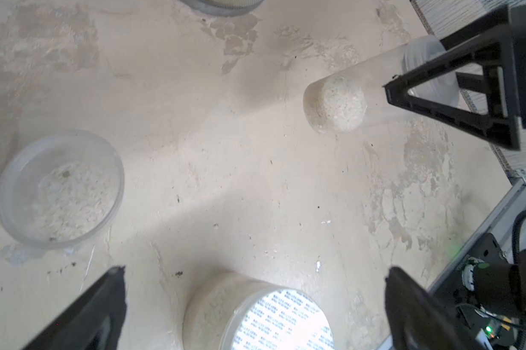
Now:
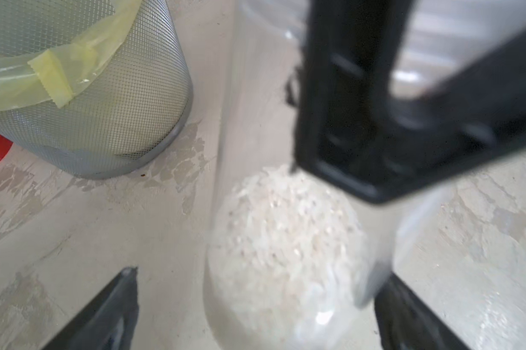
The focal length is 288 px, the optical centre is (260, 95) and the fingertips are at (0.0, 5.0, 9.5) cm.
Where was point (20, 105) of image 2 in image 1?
out of view
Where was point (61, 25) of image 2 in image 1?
out of view
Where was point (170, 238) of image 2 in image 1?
[205, 78]
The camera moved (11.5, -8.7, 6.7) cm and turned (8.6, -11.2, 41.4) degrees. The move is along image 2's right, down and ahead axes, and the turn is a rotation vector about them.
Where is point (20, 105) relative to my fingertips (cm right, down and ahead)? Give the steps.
Match in image 1: out of view, so can't triangulate
Depth ≈ 21.1 cm
Right of the camera = (x − centre x) × depth / focal length = (20 − 260) × 21.1 / 288 = -17.6 cm
Down from the camera = (y − centre y) × depth / focal length = (105 − 95) × 21.1 / 288 = 0.7 cm
Offset = (right, down, depth) − fingertips = (-17.6, 0.7, 21.1) − (0.0, 5.0, 9.5) = (-17.6, -4.3, 11.6) cm
Between the fingers? no
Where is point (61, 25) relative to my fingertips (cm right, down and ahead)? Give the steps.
Match in image 1: out of view, so can't triangulate
Depth ≈ 19.8 cm
Right of the camera ≈ -13.7 cm
Down from the camera ≈ -4.5 cm
Offset = (right, down, depth) − fingertips = (-13.7, -4.5, 19.8) − (0.0, 5.0, 9.5) = (-13.7, -9.5, 10.3) cm
Between the fingers? no
